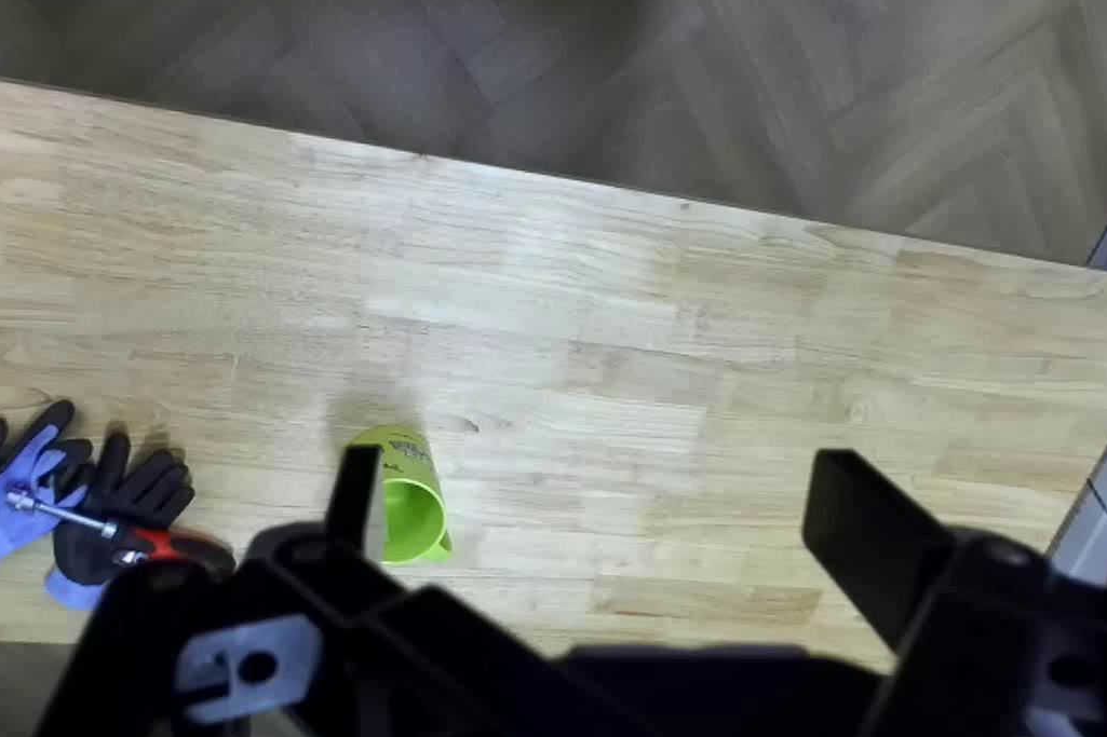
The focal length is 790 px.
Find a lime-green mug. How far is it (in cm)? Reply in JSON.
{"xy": [416, 514], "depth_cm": 71.8}
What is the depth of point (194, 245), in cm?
63.2
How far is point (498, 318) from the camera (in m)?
0.696
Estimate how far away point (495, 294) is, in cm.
68.6
